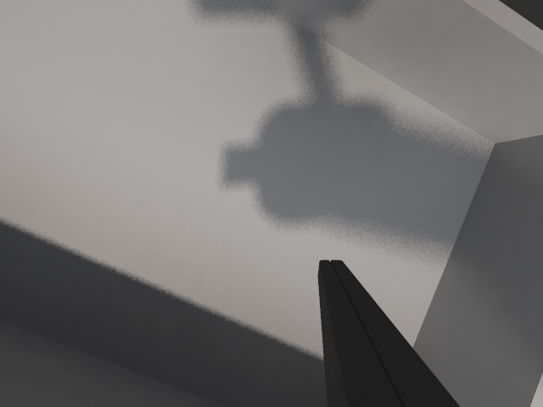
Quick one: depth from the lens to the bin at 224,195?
It's roughly 20.0 centimeters from the lens.

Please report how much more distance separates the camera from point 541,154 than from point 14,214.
Point 541,154 sits 3.7 centimeters further back.

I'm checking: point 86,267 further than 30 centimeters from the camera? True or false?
False

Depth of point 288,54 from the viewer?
Depth: 21.1 centimeters.

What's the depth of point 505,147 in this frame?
Point 505,147 sits about 23.6 centimeters away.

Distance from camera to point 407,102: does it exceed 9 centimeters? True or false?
True

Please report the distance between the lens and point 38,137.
About 17.7 centimeters from the camera.

